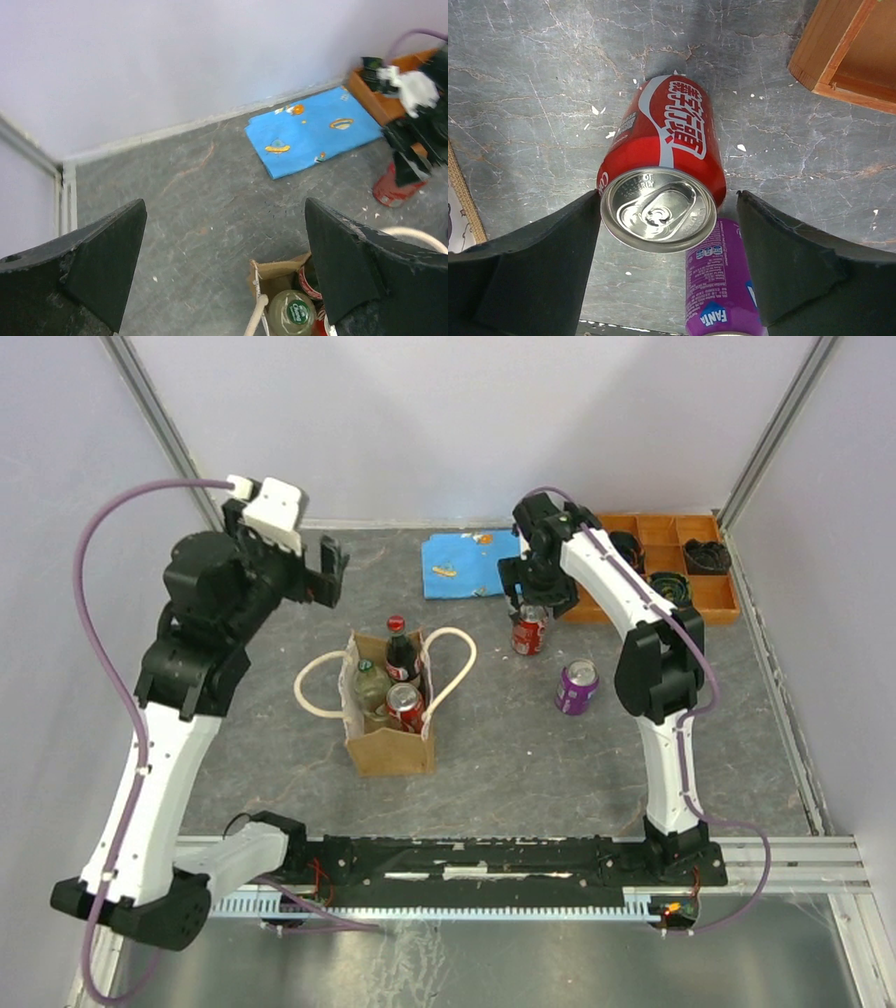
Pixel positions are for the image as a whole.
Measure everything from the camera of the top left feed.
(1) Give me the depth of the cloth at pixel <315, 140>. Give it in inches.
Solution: 24.9
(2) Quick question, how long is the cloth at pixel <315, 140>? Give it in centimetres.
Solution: 28.5
